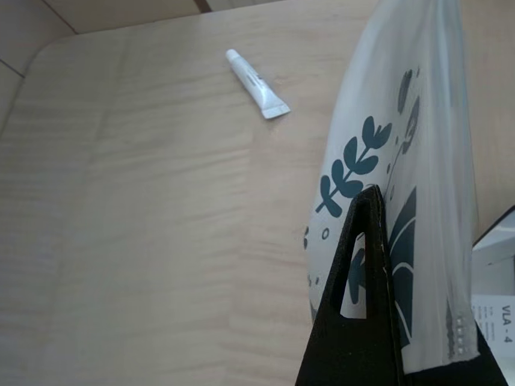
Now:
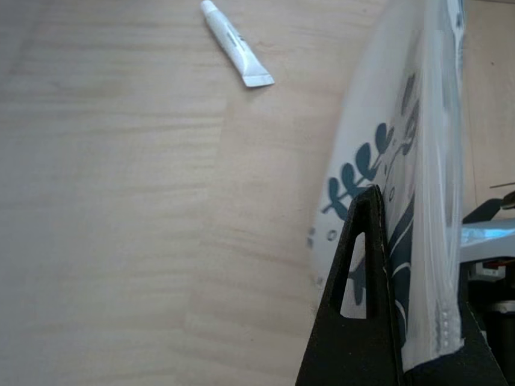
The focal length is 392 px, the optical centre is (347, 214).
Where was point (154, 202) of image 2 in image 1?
[202, 227]
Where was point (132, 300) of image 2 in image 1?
[191, 307]
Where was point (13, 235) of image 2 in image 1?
[108, 264]
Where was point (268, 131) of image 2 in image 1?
[287, 154]
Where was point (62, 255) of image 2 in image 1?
[140, 276]
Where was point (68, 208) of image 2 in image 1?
[142, 239]
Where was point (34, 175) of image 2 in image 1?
[118, 216]
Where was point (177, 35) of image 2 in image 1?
[211, 84]
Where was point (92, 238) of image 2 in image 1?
[160, 261]
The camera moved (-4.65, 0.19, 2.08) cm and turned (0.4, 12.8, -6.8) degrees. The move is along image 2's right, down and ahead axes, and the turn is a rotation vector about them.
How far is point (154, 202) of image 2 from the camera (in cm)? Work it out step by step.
In image 1: (202, 227)
Lens distortion: small
Without the rotation = (202, 227) rotated by (-0.4, -12.8, 6.8) degrees = (91, 207)
Shift in x = 91 − 154 = -63 px
Pixels from centre = 91 − 347 = -256 px
Depth = (focal length × move right − pixels from centre × move ahead) / shift = (392 × (-4.65) − (-256) × 2.08) / (-63) = (-1822.8 − (-532.48)) / (-63) = -1290.32 / (-63) = 20.5 cm
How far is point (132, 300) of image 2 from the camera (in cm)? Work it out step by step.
In image 1: (191, 307)
Lens distortion: small
Without the rotation = (191, 307) rotated by (-0.4, -12.8, 6.8) degrees = (65, 295)
Shift in x = 65 − 132 = -67 px
Pixels from centre = 65 − 347 = -282 px
Depth = (focal length × move right − pixels from centre × move ahead) / shift = (392 × (-4.65) − (-282) × 2.08) / (-67) = (-1822.8 − (-586.56)) / (-67) = -1236.24 / (-67) = 18.5 cm
